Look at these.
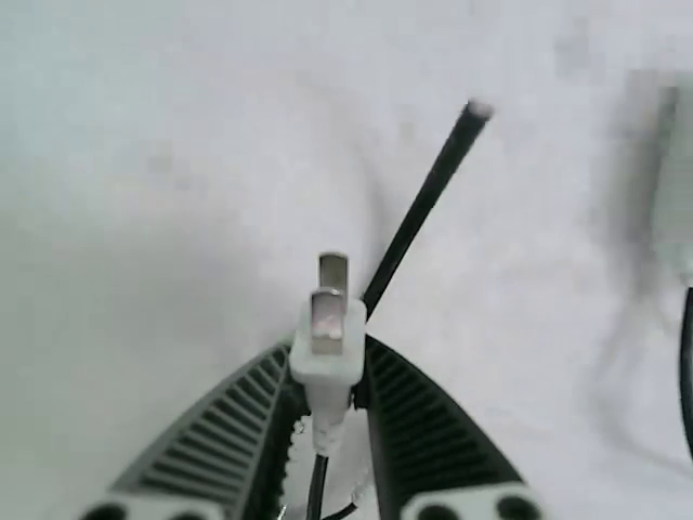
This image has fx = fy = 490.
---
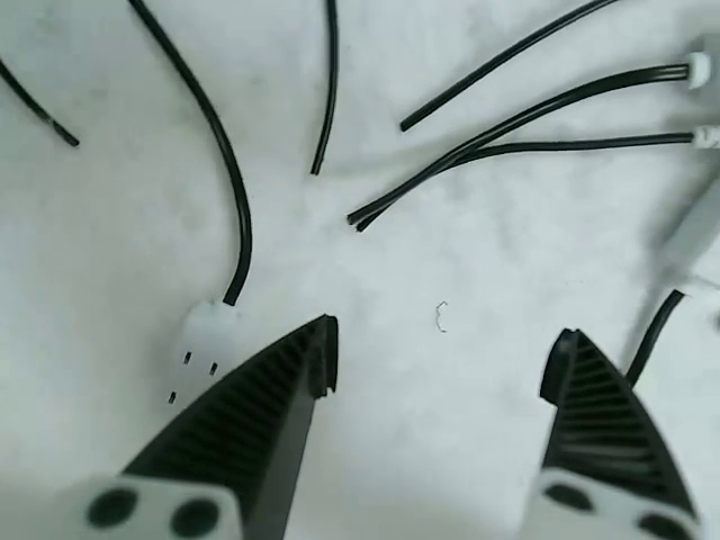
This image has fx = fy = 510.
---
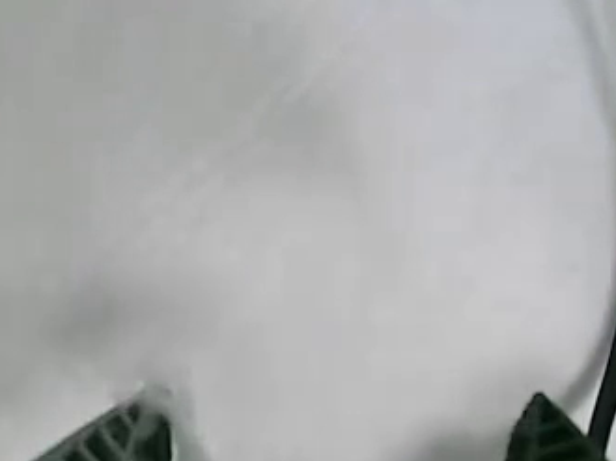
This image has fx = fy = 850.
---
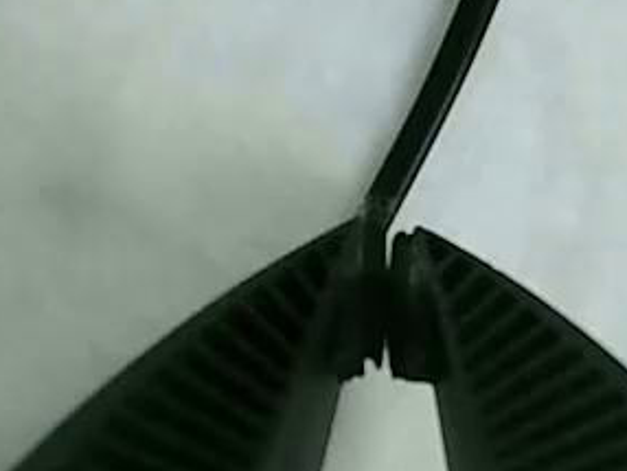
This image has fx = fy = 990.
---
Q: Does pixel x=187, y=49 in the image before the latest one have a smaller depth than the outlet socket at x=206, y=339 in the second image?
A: yes
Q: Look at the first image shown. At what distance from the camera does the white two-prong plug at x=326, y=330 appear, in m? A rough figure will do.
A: approx. 0.11 meters
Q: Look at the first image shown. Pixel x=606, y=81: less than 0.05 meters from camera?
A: no
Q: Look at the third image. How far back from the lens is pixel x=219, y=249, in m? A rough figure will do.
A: approx. 0.15 meters
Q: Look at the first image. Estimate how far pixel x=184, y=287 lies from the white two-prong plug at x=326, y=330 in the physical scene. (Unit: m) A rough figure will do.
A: approx. 0.07 meters
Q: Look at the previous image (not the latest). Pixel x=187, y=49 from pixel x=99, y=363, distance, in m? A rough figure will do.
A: approx. 0.06 meters
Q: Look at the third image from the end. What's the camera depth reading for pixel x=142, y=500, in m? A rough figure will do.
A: approx. 0.07 meters
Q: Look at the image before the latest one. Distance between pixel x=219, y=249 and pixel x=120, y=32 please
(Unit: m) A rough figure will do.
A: approx. 0.04 meters
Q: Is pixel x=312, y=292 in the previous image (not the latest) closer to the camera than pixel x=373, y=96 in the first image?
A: no
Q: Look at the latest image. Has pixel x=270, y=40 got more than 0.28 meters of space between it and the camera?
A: no
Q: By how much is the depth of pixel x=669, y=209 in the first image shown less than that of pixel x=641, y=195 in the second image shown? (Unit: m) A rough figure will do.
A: 0.05 meters
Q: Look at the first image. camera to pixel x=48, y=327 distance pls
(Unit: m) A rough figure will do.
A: approx. 0.16 meters
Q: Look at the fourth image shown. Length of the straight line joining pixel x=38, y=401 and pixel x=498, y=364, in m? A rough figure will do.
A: approx. 0.07 meters
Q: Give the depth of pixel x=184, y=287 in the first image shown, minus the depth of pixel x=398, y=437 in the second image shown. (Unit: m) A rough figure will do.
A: -0.09 meters
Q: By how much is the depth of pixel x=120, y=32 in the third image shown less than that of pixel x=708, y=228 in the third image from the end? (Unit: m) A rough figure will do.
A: 0.04 meters
